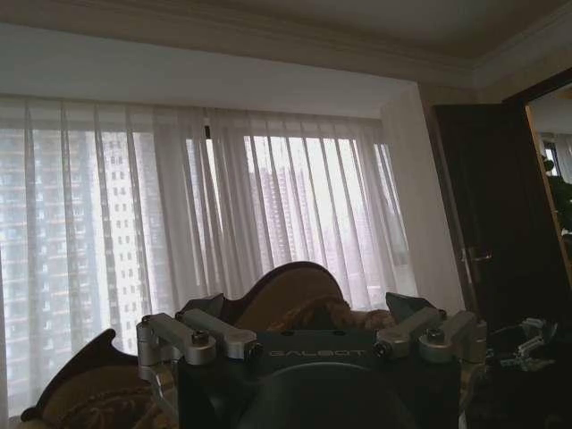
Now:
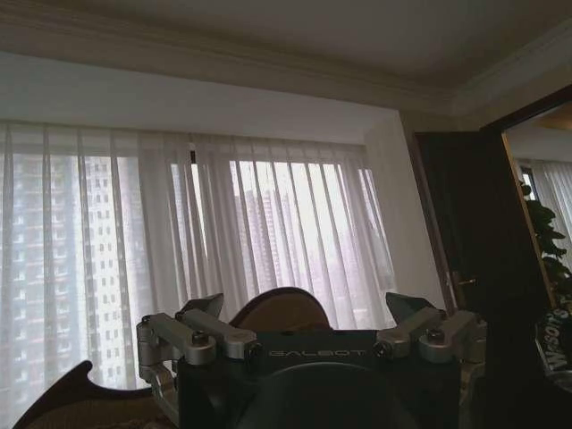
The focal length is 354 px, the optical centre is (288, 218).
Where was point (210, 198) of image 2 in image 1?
[224, 174]
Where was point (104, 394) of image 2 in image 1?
[127, 360]
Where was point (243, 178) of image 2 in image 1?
[258, 153]
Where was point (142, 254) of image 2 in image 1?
[159, 229]
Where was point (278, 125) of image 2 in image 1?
[292, 99]
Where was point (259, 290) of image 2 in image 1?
[274, 265]
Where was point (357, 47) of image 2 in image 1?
[375, 16]
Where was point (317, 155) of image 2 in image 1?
[332, 130]
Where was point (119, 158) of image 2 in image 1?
[135, 134]
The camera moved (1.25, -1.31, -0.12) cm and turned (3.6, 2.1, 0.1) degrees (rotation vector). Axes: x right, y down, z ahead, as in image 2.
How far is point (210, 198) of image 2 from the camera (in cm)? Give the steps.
Same point in image 1: (224, 174)
Lens distortion: small
Corrected for the turn = (224, 174) rotated by (-3.6, -2.1, -0.1) degrees = (211, 196)
Disparity in y = 196 - 198 = -2 px, too small to triangulate
Depth by eye ≈ 272.5 cm
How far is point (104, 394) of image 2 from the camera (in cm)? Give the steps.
Same point in image 1: (127, 360)
Lens distortion: small
Corrected for the turn = (127, 360) rotated by (-3.6, -2.1, -0.1) degrees = (107, 390)
Disparity in y = 390 - 394 = -4 px, too small to triangulate
Depth by eye ≈ 158.6 cm
